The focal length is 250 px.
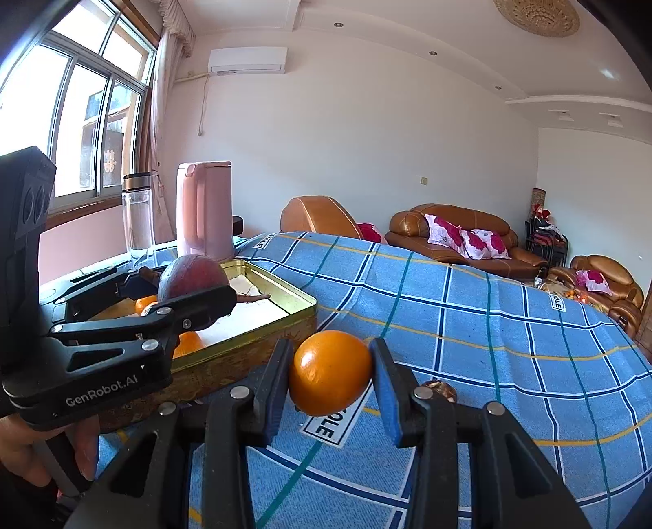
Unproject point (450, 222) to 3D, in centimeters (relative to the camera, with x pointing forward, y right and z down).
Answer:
(258.2, 139.9, -66.0)

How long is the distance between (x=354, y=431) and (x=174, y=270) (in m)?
0.179

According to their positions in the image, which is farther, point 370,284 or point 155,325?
point 370,284

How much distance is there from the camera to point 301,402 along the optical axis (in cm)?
9.4

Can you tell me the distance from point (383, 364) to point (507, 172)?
13.671 feet

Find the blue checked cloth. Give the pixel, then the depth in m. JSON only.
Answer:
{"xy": [468, 325], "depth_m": 0.334}

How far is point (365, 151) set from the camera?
2.412 meters

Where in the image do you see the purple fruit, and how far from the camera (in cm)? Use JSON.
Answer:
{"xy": [191, 279], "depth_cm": 12.6}

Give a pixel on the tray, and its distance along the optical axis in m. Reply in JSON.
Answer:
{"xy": [281, 321], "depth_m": 0.242}

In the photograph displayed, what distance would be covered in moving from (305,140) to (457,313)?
7.997 ft

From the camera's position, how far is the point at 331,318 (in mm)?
348

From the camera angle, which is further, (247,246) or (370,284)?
(247,246)

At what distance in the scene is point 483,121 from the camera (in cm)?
246.4

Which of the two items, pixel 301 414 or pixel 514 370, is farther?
pixel 514 370

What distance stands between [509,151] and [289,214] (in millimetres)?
3531

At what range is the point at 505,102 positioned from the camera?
7.781ft

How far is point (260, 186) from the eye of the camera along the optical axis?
2.347 meters

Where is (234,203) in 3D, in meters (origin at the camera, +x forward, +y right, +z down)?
(2.356, -0.966, -0.786)

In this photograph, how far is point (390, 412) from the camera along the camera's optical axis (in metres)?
0.071

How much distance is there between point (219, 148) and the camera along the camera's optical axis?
2089mm
